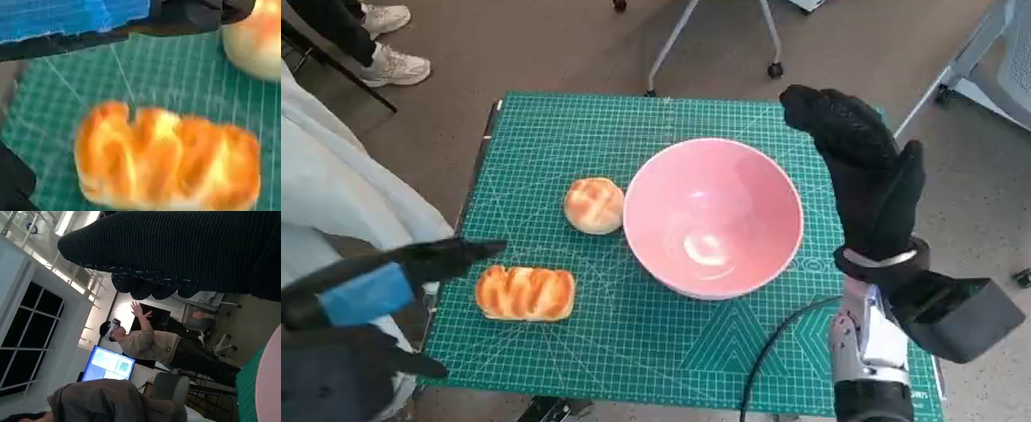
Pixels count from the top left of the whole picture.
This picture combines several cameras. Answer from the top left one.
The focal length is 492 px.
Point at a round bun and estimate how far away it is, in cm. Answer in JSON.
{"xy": [278, 33], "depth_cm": 32.7}
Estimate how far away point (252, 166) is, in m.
0.277
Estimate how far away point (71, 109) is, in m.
0.336
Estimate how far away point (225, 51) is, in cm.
36.2
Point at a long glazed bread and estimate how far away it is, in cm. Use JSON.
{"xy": [168, 161], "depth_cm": 27.1}
